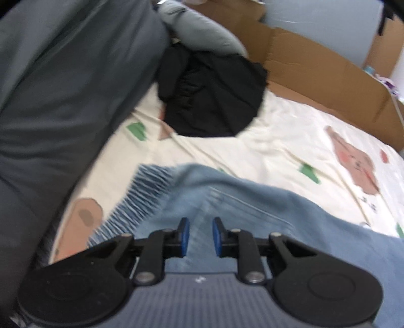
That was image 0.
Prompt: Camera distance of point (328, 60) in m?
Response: It's 0.423 metres away.

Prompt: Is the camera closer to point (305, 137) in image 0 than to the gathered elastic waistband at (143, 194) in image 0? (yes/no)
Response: No.

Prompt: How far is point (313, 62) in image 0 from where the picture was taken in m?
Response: Approximately 0.461 metres.

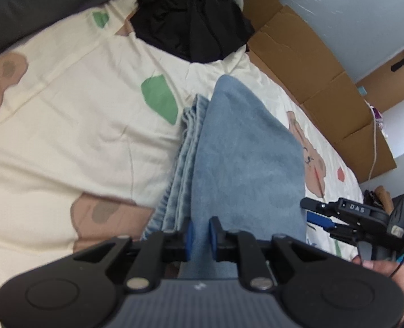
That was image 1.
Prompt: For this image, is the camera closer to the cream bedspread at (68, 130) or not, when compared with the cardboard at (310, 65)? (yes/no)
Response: Yes.

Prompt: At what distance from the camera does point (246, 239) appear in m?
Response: About 0.092 metres from the camera.

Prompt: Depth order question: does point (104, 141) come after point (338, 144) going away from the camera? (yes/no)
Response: No.

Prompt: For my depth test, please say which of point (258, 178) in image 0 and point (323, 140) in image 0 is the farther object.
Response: Point (323, 140) in image 0 is the more distant one.

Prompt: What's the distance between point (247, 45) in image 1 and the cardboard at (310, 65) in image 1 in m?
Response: I'd say 0.217 metres.

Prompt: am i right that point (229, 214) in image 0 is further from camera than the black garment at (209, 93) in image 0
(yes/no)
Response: No.

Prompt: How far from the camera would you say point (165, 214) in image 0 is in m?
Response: That's 0.196 metres.

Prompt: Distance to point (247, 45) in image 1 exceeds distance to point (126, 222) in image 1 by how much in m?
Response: Estimated 0.381 metres.

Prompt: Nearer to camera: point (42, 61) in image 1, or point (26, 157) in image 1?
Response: The closer one is point (26, 157) in image 1.

